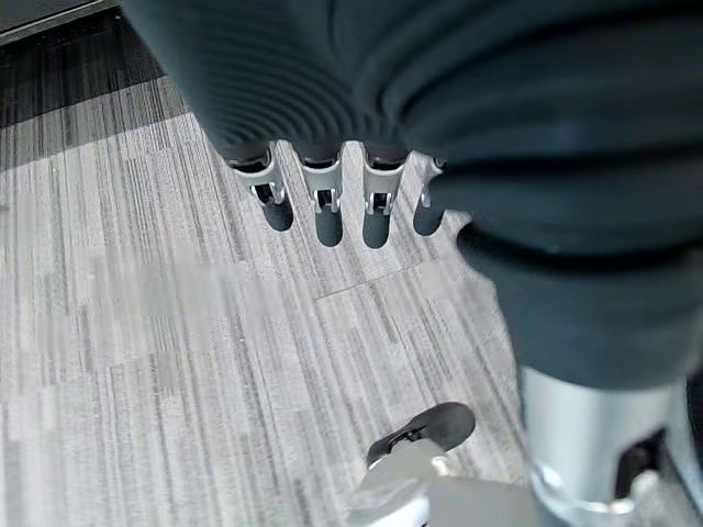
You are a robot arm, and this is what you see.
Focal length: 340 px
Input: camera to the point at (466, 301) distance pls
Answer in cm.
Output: The depth is 59.2 centimetres.
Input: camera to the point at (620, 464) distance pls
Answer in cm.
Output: The depth is 7.7 centimetres.
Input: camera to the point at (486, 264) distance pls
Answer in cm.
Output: The depth is 7.4 centimetres.
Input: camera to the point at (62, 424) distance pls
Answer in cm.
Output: The depth is 58.8 centimetres.
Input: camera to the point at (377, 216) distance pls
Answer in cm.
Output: The depth is 16.9 centimetres.
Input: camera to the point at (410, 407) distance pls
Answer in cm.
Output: The depth is 55.4 centimetres.
